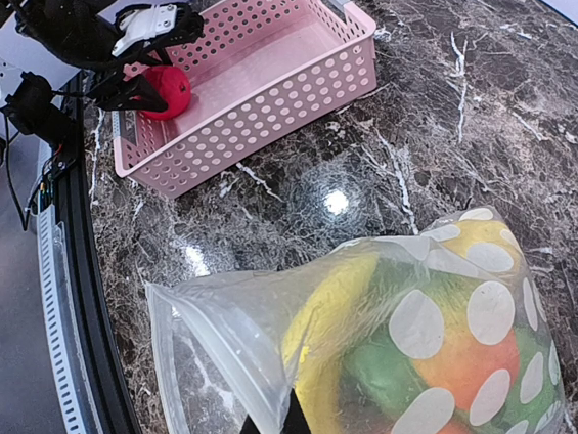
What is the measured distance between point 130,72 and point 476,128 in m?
0.418

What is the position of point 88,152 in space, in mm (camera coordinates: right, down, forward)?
(-326, -108, 501)

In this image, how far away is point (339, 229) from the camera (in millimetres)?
316

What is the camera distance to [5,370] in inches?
15.26

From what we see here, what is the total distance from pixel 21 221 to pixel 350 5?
23.99 inches

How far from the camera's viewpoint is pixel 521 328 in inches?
6.28

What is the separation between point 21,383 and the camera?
1.205 feet

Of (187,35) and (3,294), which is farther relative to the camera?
(3,294)

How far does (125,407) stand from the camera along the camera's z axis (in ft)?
1.015

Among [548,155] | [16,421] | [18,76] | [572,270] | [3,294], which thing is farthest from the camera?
[3,294]

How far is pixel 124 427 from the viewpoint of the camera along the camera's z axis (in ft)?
0.986

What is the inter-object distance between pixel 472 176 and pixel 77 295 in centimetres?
47.4

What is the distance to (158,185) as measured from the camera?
1.143 feet

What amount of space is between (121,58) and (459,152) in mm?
352

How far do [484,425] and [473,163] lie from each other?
22.9cm

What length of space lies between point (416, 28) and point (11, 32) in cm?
76.1

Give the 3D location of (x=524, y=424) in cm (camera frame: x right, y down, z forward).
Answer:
(14.6, 12.5, 15.5)

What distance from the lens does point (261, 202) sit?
1.162 feet

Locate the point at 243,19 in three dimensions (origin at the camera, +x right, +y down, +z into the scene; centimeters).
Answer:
(-5.9, -27.0, 42.7)

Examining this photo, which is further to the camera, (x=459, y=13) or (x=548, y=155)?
(x=459, y=13)

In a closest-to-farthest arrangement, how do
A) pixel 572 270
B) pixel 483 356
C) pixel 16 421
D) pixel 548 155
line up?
pixel 483 356
pixel 572 270
pixel 548 155
pixel 16 421

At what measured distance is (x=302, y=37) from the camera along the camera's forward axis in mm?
433

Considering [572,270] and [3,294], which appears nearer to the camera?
[572,270]
